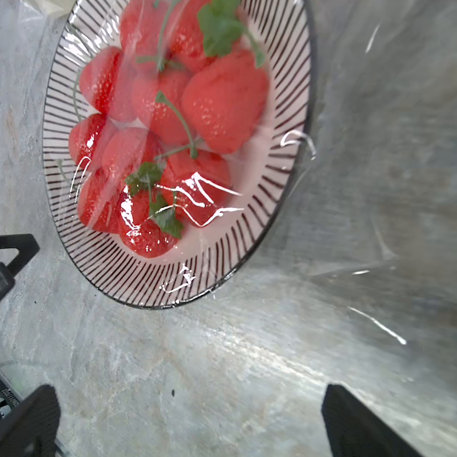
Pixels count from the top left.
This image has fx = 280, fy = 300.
Prompt: Looking at the gripper, is the plate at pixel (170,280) off to its left or its right?
Response: Left

Prompt: The plate: how far in front of the fingers, along the direction the hand points? Report lengths in cm.
Response: 7.6 cm

